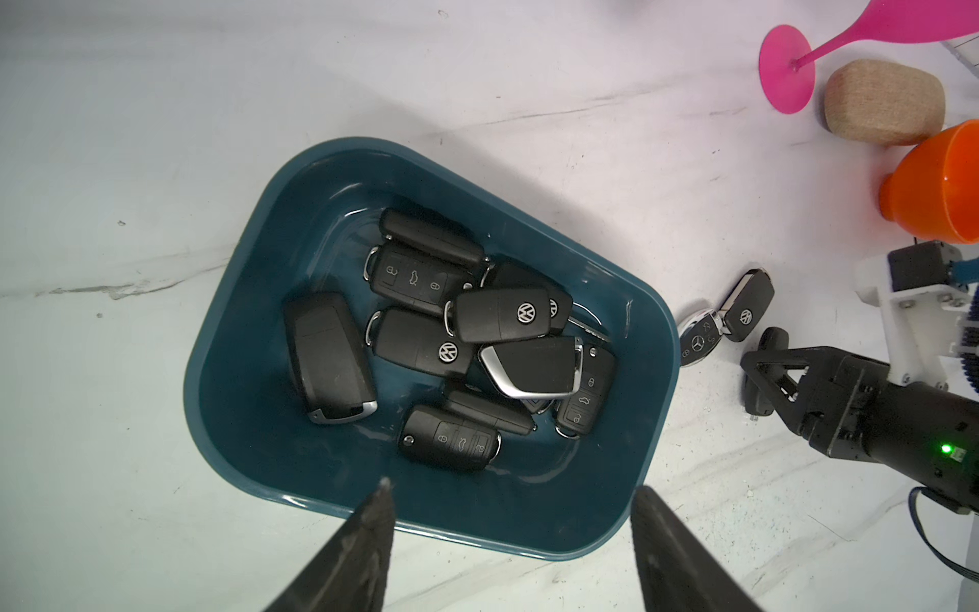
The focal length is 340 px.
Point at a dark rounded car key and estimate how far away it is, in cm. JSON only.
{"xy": [494, 315], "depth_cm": 21.2}
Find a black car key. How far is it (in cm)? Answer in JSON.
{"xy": [446, 440], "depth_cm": 22.2}
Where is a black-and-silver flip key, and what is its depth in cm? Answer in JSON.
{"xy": [532, 368], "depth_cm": 22.4}
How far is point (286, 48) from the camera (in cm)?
19.8
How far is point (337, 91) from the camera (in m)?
0.208
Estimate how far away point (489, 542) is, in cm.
18.9
